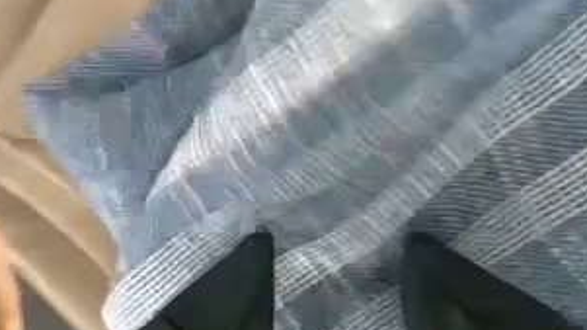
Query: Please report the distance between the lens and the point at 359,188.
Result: 11.1 centimetres
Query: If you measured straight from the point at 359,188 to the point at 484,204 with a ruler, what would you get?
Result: 2.1 centimetres
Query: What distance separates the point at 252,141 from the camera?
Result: 11.4 centimetres
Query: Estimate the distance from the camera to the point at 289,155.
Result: 11.3 centimetres
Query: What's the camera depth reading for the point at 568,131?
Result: 10.2 centimetres
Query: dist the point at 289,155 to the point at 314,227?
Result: 1.4 centimetres
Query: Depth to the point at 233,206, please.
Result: 11.7 centimetres
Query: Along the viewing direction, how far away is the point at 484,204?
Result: 10.6 centimetres
